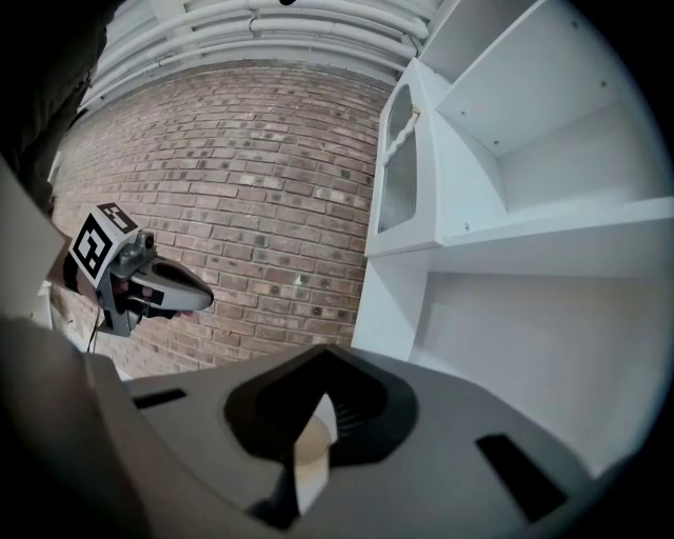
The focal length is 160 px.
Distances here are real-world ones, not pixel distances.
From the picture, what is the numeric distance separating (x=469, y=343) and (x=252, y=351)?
76.8 centimetres

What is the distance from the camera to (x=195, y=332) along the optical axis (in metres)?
0.512

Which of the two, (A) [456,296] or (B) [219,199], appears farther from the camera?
(B) [219,199]

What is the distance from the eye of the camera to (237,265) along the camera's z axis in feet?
1.796

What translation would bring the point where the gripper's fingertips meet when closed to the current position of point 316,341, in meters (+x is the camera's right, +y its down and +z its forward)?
(-0.055, 0.239, 0.496)

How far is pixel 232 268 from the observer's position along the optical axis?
544 millimetres

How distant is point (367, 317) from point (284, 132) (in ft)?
2.734

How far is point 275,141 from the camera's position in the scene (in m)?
0.558

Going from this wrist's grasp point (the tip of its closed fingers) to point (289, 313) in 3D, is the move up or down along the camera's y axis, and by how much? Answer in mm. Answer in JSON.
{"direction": "down", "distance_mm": 117}

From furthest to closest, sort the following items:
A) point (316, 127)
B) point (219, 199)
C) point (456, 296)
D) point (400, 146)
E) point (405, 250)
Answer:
point (316, 127)
point (219, 199)
point (456, 296)
point (400, 146)
point (405, 250)

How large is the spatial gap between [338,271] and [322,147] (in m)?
0.541

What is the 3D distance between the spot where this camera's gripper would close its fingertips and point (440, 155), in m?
0.341

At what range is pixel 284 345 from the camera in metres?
0.582

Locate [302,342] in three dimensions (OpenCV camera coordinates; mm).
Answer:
(-116, 293, 592)

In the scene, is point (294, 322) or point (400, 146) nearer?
point (400, 146)

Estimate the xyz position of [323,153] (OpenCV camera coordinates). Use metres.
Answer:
(-0.035, -0.499, 0.598)

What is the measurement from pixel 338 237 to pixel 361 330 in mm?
352

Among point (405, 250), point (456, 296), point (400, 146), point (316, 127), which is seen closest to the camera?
point (405, 250)

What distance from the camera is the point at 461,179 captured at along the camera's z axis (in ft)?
0.727

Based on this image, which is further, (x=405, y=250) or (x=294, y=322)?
(x=294, y=322)

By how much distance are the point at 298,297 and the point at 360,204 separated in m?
0.451

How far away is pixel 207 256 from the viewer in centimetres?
52.4

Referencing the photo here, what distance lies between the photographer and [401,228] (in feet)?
0.998

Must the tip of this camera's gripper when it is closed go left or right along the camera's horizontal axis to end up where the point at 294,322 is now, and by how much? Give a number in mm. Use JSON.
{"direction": "left", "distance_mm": 138}

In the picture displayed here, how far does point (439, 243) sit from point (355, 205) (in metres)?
0.477

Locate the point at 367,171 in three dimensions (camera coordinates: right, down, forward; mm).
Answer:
(155, -434, 633)

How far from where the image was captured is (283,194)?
57.4cm
